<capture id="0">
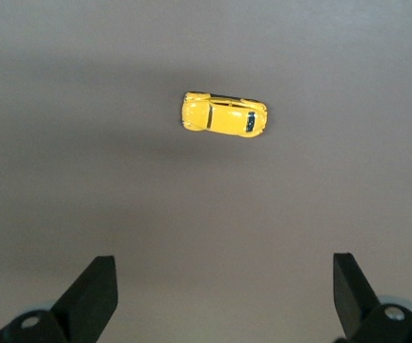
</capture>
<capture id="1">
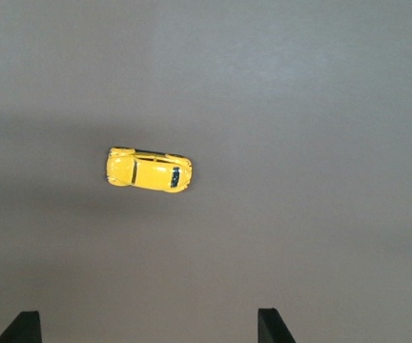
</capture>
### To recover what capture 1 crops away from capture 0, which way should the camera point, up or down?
down

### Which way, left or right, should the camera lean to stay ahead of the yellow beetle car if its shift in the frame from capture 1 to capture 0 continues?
right

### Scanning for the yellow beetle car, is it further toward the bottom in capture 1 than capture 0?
yes

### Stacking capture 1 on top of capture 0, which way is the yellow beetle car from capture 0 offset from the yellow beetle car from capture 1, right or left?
right

